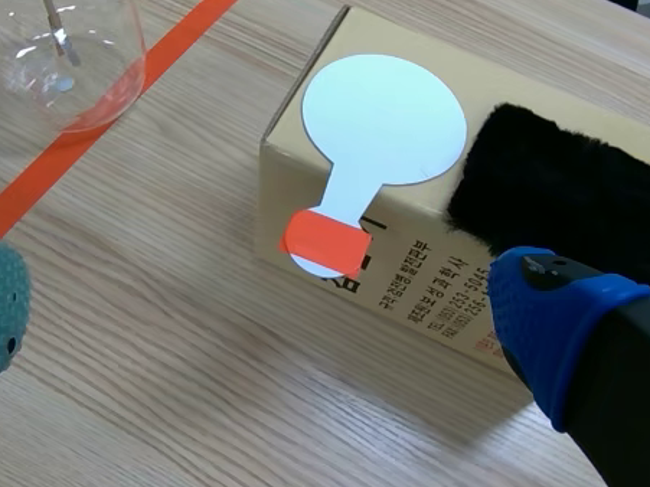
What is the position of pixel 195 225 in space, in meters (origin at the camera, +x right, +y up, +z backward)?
(-0.074, 0.010, -0.321)

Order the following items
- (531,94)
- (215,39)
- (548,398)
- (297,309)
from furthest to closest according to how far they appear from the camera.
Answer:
(215,39) > (297,309) > (531,94) > (548,398)

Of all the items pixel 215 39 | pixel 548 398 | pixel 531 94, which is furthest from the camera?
pixel 215 39

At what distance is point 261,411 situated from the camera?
0.899 feet

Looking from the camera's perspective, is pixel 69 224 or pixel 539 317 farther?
pixel 69 224

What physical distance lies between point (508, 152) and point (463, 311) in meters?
0.08

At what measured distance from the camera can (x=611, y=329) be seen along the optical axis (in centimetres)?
8.3

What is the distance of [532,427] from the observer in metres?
0.28

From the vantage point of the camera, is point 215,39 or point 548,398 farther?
point 215,39

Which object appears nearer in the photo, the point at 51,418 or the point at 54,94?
the point at 51,418

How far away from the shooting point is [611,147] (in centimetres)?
23.4

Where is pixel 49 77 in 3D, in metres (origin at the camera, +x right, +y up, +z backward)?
(-0.149, 0.090, -0.301)

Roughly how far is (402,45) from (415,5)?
19.7 centimetres

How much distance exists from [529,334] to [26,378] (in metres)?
0.25

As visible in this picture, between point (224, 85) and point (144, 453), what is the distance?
23.3 cm

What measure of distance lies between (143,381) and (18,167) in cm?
15.4

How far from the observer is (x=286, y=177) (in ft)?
0.77

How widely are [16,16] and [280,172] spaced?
16.7 cm

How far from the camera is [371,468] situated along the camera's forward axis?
10.46 inches

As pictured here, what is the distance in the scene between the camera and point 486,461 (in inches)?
10.75

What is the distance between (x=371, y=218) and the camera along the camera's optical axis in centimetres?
23.3

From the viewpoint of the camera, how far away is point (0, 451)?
0.25 meters

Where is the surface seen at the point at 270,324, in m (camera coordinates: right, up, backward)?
(-0.029, -0.043, -0.297)
